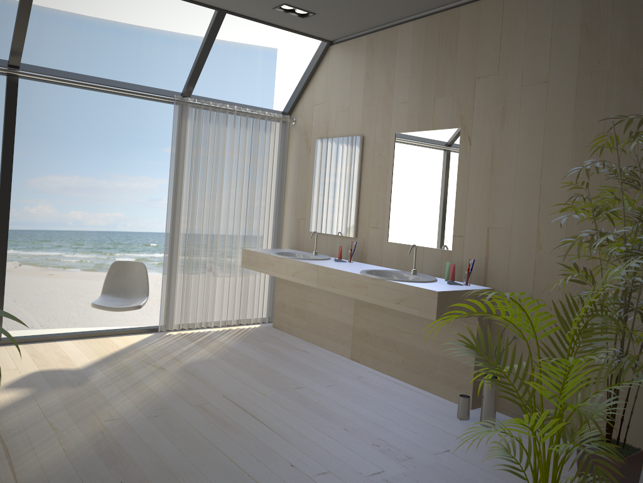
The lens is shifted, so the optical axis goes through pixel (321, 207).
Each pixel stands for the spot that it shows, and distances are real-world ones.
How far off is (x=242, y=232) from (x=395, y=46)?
2211mm

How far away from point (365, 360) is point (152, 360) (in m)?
1.62

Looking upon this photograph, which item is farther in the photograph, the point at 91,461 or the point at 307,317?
the point at 307,317

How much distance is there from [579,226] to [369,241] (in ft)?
5.89

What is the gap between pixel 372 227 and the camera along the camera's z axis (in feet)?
15.1

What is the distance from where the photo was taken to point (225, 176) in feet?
17.1

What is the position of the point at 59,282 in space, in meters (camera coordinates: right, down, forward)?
(-6.53, 1.86, 13.87)

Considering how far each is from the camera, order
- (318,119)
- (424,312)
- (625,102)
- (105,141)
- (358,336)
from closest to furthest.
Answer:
(625,102) → (424,312) → (358,336) → (318,119) → (105,141)

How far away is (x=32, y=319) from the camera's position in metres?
13.6

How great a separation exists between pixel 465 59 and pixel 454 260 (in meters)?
1.41

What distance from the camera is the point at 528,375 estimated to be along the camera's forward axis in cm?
339

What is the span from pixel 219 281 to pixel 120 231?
10188 millimetres

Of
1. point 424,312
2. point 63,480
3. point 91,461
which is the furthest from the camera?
point 424,312

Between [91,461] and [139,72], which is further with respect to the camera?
[139,72]

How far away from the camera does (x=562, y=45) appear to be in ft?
10.9

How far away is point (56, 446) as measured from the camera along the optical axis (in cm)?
266

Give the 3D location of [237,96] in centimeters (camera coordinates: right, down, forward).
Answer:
(-232, -309, 1541)

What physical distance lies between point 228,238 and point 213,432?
249 cm

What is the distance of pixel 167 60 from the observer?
1476 cm

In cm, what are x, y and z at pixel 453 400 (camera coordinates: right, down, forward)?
(87, 127, 367)

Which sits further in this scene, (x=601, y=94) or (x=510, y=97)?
(x=510, y=97)

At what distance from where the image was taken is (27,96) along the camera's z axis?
1335 centimetres

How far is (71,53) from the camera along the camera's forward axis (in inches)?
543
